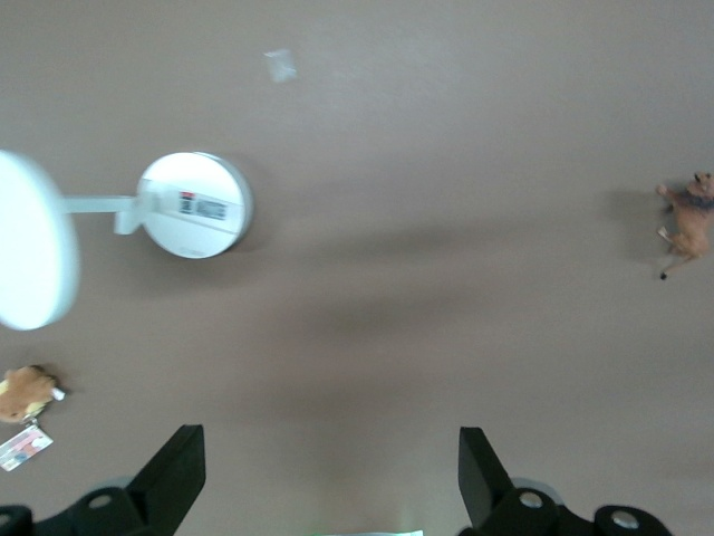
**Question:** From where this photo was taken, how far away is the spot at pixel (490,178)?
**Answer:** About 487 mm.

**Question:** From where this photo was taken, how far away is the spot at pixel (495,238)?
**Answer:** About 506 mm.

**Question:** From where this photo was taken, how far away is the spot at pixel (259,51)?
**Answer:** About 458 mm.

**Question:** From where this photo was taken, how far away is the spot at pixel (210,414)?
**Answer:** About 588 mm.

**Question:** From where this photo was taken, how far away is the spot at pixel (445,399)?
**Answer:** About 569 mm.

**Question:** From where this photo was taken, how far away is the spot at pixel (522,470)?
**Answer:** About 596 mm.

